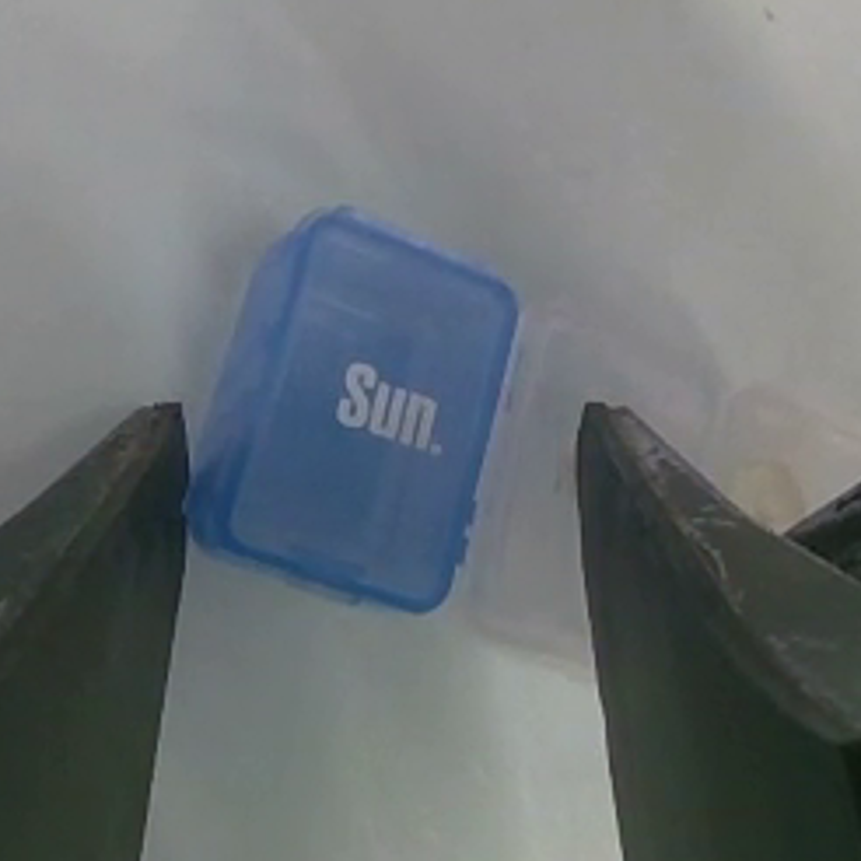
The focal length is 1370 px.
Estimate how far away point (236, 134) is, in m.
0.173
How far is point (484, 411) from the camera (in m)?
0.151
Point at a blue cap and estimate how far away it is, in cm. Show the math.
Pixel: (358, 397)
Edges: (305, 578), (415, 238)
Size in pixels = sqrt((415 - 305)^2 + (578 - 238)^2) = 357 px
Real size: about 3.8 cm
Depth = focal length * real size / size in pixels = 1370 * 3.8 / 357 = 14.6 cm
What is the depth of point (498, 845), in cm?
16.5
